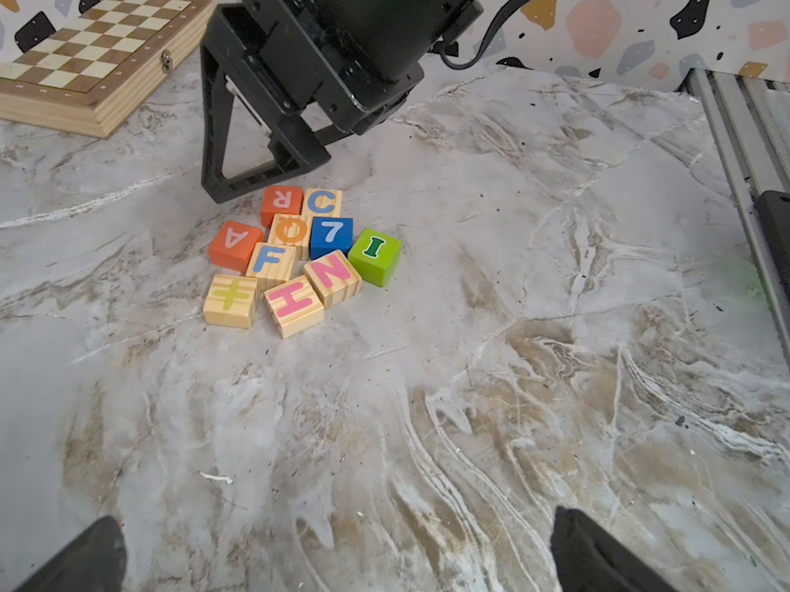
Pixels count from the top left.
Would a rightward swipe starting at the cube at (232, 246), as seen by the camera, head toward the block at (377, 249)?
=> Yes.
Which way should the wrist shift in the image, right or left, to go from hovering above the block at (377, 249) to hovering above the cube at (232, 246)?
=> Left.
